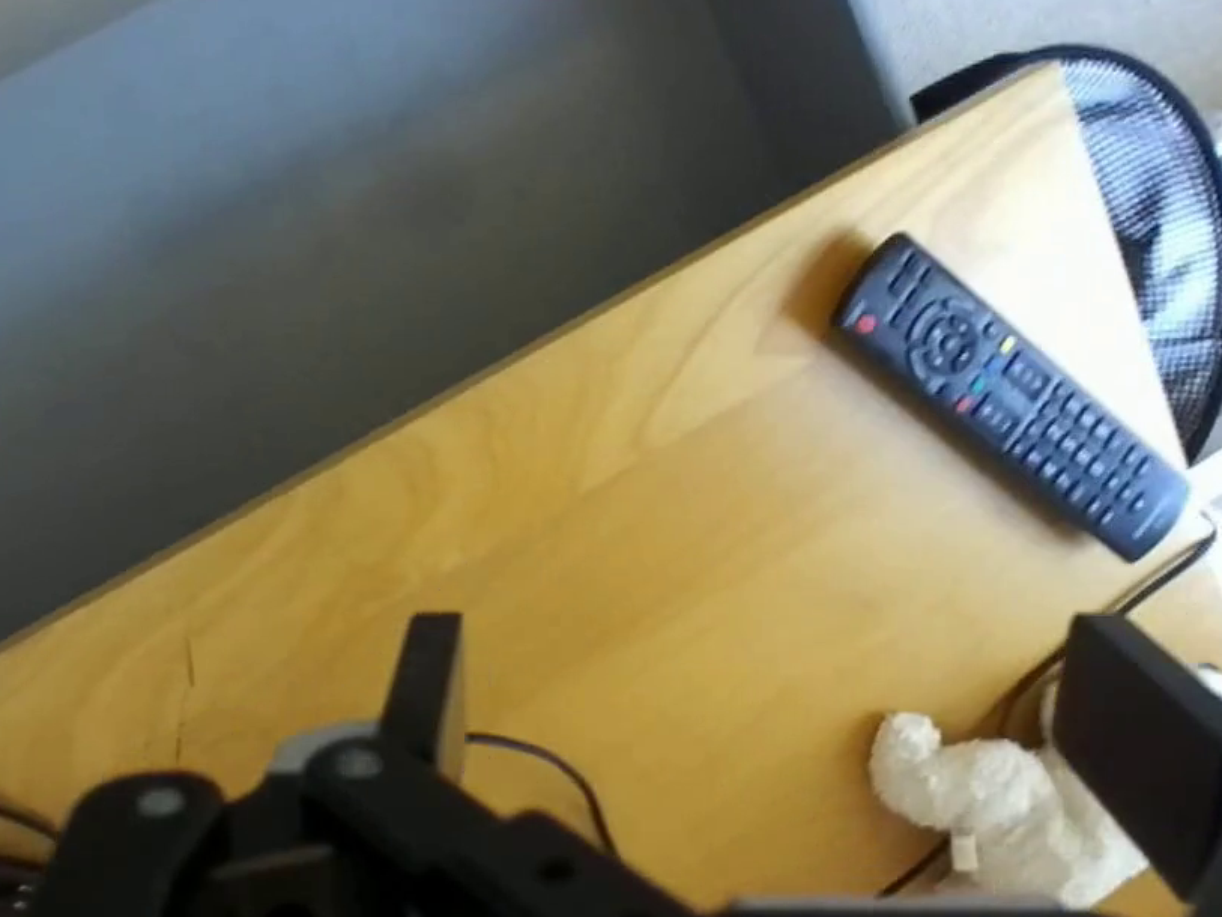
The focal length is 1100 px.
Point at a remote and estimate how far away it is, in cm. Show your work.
Position in the image: (914, 317)
Edges: (977, 443), (1049, 360)
Size in the image = √((1049 - 977)² + (443 - 360)²) = 110 px
Real size ≈ 4.7 cm
Distance = focal length × real size / size in the image = 1100 × 4.7 / 110 = 47.0 cm
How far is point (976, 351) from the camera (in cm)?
48.1
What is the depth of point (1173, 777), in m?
0.130
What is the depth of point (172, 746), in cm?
48.4
